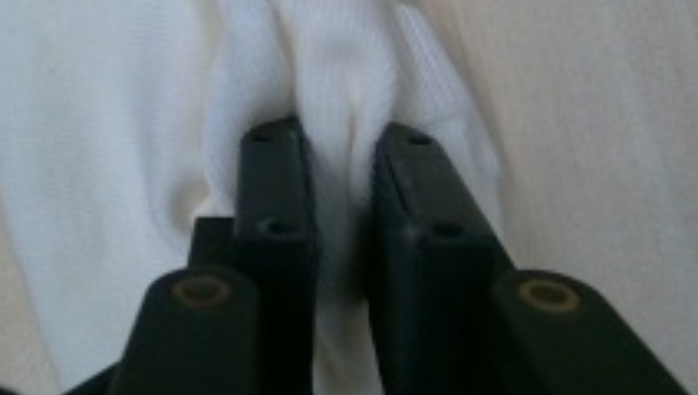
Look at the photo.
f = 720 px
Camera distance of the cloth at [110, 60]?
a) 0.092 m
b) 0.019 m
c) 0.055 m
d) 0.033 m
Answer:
a) 0.092 m
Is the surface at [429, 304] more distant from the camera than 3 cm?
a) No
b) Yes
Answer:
b) Yes
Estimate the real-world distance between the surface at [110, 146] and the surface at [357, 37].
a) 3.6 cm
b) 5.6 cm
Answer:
a) 3.6 cm
